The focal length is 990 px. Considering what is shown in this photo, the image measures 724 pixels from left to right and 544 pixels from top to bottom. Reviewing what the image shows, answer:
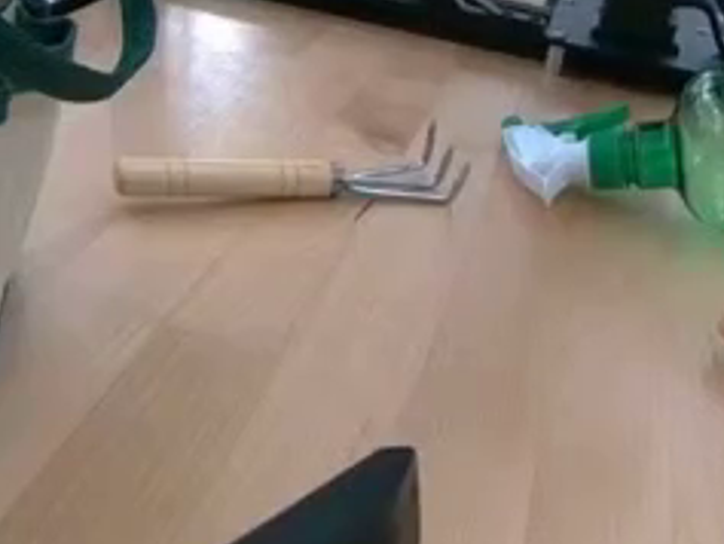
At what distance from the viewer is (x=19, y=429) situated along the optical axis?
12.58 inches

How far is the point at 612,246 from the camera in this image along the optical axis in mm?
465

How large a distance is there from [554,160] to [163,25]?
0.933 ft

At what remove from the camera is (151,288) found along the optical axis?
1.292ft

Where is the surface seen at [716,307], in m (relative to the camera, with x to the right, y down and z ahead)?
(0.159, 0.015, 0.425)

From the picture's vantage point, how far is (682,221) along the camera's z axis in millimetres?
497

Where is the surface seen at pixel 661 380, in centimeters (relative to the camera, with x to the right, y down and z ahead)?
(11.6, 4.2, 37.0)

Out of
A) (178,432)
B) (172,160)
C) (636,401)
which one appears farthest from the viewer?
(172,160)

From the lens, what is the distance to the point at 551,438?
335mm

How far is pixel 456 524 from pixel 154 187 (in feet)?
0.712

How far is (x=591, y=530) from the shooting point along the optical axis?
29.7 cm

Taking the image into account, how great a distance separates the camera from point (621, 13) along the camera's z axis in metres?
0.694

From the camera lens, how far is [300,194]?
18.51 inches

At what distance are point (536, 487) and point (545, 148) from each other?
24.5 centimetres

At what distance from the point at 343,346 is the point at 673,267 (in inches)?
6.86

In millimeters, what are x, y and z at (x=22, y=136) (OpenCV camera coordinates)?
(-90, -36, 298)

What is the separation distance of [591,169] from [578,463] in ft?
0.692

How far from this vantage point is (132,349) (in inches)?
14.17

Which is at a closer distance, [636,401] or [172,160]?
[636,401]

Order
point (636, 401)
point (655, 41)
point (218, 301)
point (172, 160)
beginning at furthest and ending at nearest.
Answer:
point (655, 41)
point (172, 160)
point (218, 301)
point (636, 401)

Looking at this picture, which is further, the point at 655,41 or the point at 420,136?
the point at 655,41

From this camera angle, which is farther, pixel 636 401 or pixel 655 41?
pixel 655 41

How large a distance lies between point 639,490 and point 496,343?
91 millimetres
